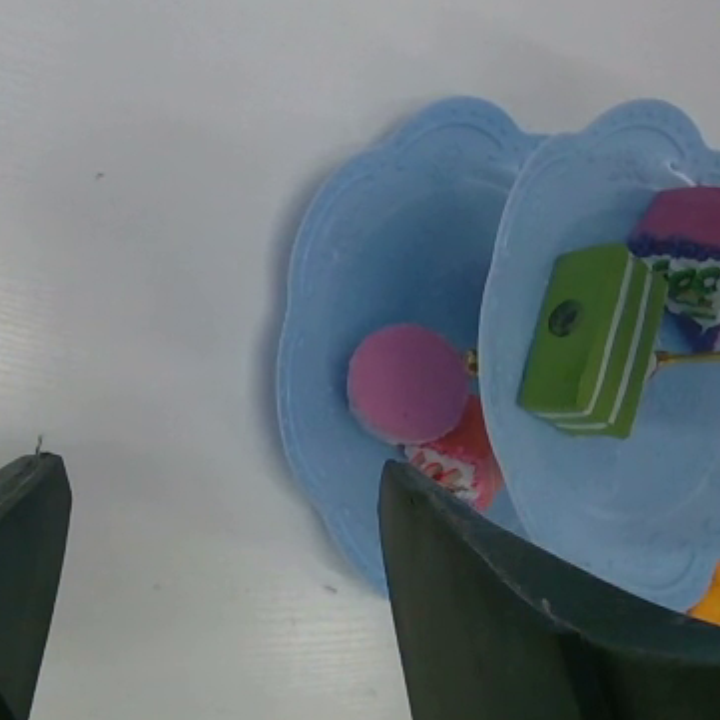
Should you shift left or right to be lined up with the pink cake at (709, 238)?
Right

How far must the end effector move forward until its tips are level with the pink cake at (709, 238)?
153 mm

